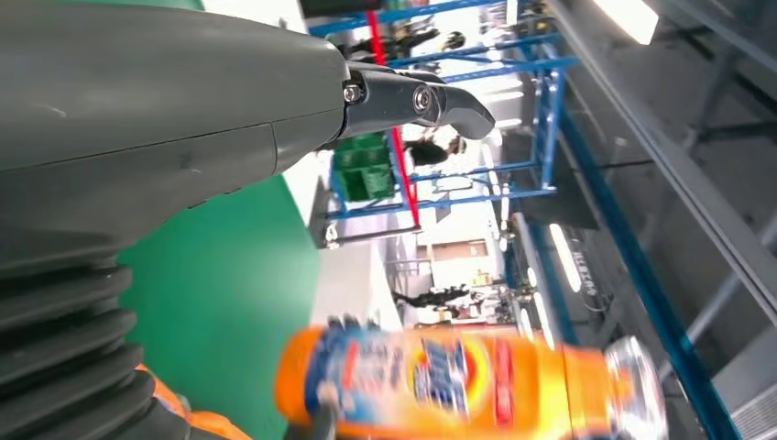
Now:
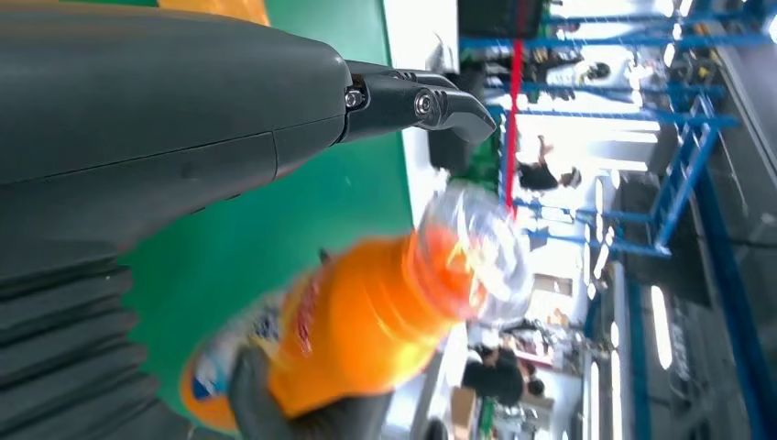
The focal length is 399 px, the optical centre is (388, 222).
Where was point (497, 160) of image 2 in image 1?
[384, 144]
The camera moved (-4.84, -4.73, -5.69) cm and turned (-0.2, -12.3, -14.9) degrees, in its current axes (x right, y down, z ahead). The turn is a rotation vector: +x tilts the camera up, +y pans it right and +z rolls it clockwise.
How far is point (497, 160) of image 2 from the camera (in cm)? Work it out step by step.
Match in image 1: (384, 144)
Lens distortion: small
Corrected for the turn = (384, 144) rotated by (0.2, 12.3, 14.9) degrees = (491, 153)
Shift in y = 153 - 160 = -7 px, too small to triangulate
Estimated depth ≈ 226.4 cm
